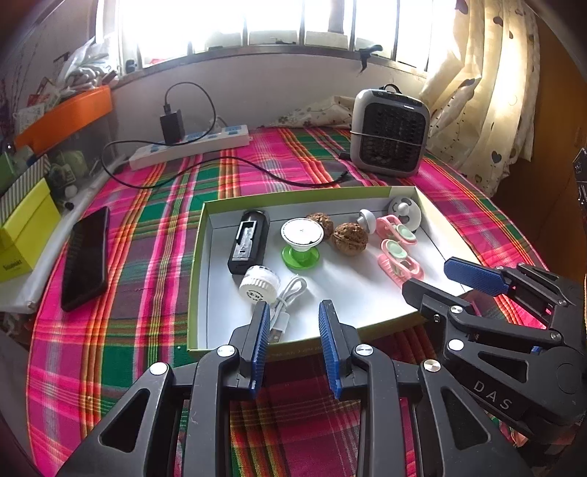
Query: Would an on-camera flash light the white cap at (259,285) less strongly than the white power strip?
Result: no
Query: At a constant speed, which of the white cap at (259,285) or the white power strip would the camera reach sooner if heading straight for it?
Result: the white cap
